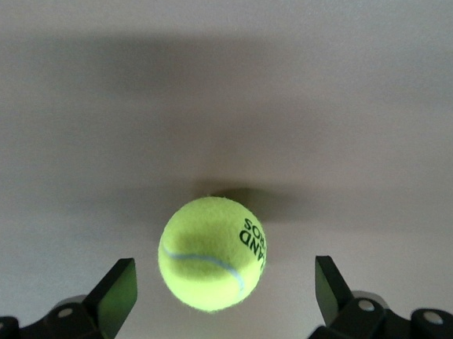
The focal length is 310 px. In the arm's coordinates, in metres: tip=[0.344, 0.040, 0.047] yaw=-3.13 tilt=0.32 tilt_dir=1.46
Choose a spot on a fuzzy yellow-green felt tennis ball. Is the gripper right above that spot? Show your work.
Fuzzy yellow-green felt tennis ball: at (211, 253)
Spot straight below the gripper: (225, 262)
Offset right in the picture ≈ -0.007 m
Offset up in the picture ≈ 0.008 m
Picture right, in the arm's axes = (cos(yaw), sin(yaw)) = (cos(-3.13), sin(-3.13)) = (-1.000, -0.012)
Picture up, in the arm's axes = (-sin(yaw), cos(yaw)) = (0.012, -1.000)
Move = offset right * picture right + offset up * picture up = -0.007 * (-1.000, -0.012) + 0.008 * (0.012, -1.000) = (0.007, -0.008) m
Target = tip + move = (0.344, 0.040) + (0.007, -0.008) = (0.351, 0.032) m
Length of the move = sqrt(0.007^2 + (-0.008)^2) = 0.011 m
Lined up (within 0.02 m)? 0.011 < 0.02, so yes
